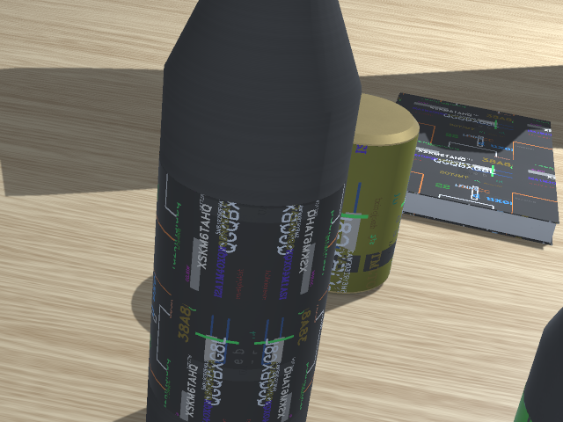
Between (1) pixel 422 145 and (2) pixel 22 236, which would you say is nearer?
(2) pixel 22 236

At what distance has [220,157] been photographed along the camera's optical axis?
305mm

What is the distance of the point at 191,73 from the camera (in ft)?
0.993

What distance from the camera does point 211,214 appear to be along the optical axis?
31.7cm

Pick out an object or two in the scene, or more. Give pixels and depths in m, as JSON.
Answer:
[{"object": "book", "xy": [482, 170], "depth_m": 0.682}]

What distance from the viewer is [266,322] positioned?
33.9 cm

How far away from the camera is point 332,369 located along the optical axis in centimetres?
47.2

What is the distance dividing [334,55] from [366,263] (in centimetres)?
23.9

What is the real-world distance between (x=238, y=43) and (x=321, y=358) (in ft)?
0.773

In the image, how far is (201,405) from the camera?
0.360 meters

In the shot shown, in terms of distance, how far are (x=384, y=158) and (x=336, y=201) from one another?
0.164 metres

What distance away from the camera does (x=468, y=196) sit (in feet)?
2.091

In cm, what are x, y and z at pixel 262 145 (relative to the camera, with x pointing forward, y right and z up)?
(30.0, -0.7, 2.3)

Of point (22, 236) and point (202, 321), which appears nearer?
point (202, 321)

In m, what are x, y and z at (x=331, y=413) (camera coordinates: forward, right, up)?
(0.441, 0.026, -0.104)

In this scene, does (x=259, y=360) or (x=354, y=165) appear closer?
(x=259, y=360)

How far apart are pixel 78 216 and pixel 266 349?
0.277m

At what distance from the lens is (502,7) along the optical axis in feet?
4.051
